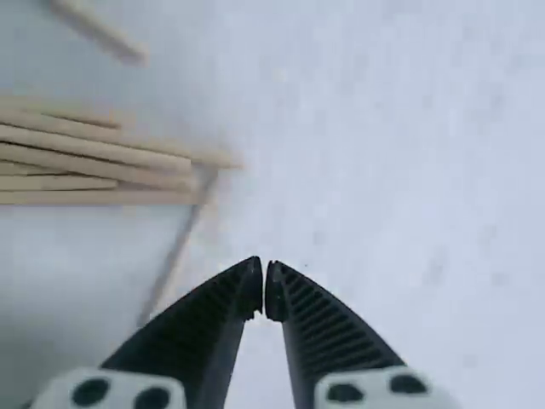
* **closest to lens, pixel (225,136) or pixel (426,219):** Pixel (225,136)
* **depth of pixel (242,155):** 6.2 inches
* **the crosswise stick at (174,255) observed depth:** 6.3 inches
